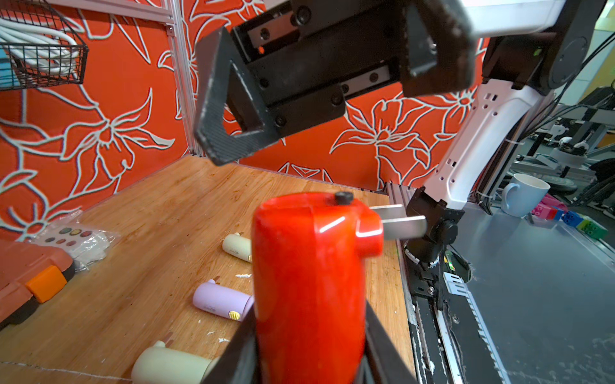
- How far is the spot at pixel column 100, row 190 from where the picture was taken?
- 552 mm
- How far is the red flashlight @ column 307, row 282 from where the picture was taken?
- 58 mm
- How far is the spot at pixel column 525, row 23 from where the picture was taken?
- 215 mm
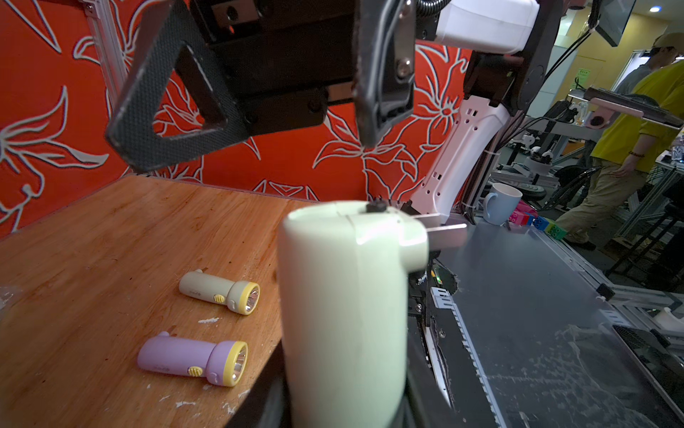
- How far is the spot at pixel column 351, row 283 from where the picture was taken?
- 57 mm
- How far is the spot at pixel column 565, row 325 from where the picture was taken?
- 455 mm
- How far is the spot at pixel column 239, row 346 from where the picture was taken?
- 305 mm
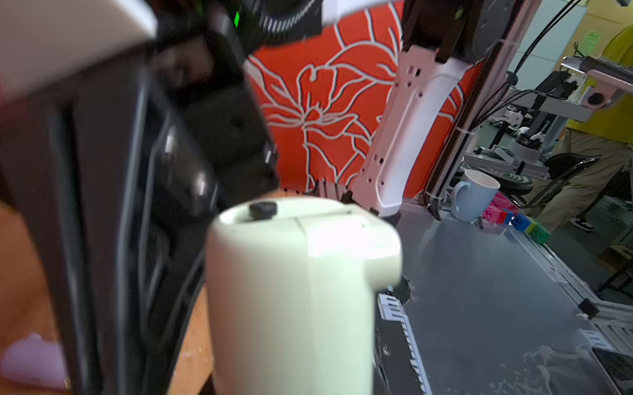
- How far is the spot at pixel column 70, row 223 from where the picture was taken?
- 74 mm
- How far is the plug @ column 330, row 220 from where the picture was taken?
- 65 mm
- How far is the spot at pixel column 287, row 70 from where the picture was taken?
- 666 mm
